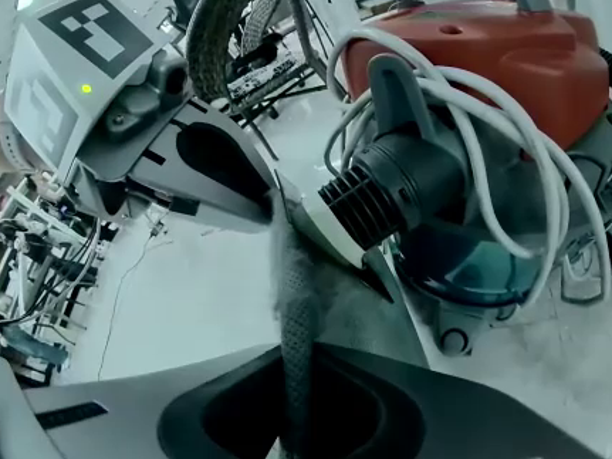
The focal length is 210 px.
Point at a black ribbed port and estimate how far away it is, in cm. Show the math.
Position in the image: (362, 208)
Endpoints: (339, 176), (386, 237)
Size in the image = sqrt((386 - 339)^2 + (237 - 176)^2) = 77 px
Real size ≈ 4.3 cm
Depth = focal length * real size / size in the image = 210 * 4.3 / 77 = 11.7 cm
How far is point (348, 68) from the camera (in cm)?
14.6
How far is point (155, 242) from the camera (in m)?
1.24
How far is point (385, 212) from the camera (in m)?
0.11
